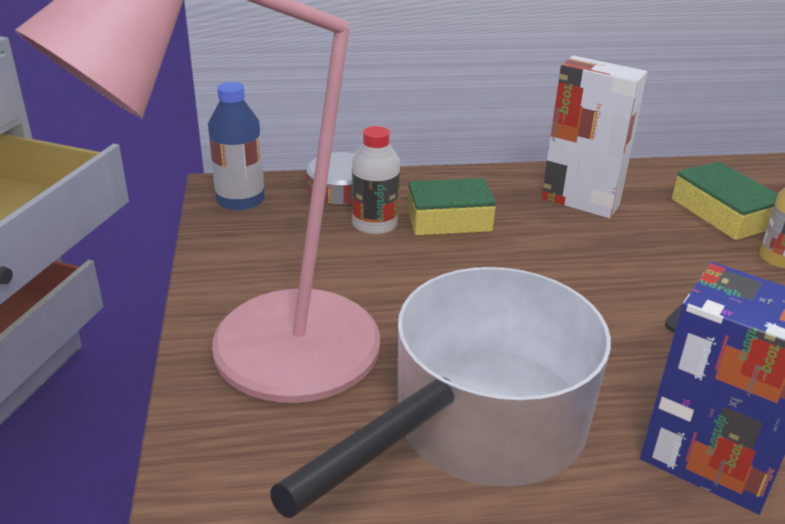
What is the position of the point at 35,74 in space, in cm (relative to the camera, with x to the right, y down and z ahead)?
(-137.7, -72.1, 315.8)

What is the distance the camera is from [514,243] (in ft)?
3.093

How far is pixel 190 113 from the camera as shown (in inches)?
114.04

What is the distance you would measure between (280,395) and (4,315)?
1182 mm

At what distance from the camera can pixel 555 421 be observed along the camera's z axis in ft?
2.009

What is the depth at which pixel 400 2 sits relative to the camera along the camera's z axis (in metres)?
1.252

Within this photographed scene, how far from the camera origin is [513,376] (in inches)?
29.41

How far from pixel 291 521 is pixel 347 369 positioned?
0.156m

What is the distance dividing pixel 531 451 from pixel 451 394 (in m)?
0.081

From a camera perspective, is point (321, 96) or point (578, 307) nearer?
point (578, 307)

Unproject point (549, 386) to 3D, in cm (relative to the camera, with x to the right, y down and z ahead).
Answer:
(14.1, 11.2, 73.6)

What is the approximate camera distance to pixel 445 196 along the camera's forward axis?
0.948 m

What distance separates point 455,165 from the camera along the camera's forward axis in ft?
3.615

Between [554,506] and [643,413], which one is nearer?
[554,506]

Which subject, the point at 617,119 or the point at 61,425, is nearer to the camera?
the point at 617,119

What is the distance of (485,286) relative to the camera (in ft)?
2.422

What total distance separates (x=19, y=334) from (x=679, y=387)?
1.228 meters
